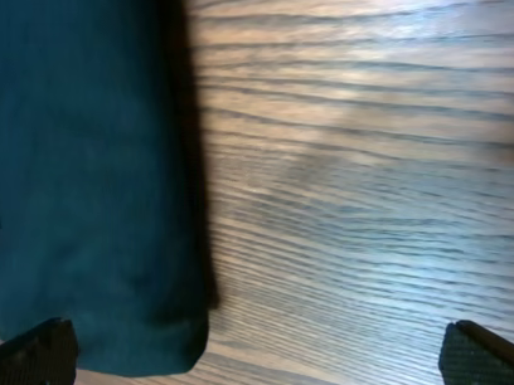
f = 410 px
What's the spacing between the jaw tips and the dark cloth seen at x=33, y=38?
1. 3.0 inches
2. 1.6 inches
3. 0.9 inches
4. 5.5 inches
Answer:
4. 5.5 inches
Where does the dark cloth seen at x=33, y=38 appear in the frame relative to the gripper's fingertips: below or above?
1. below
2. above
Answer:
2. above
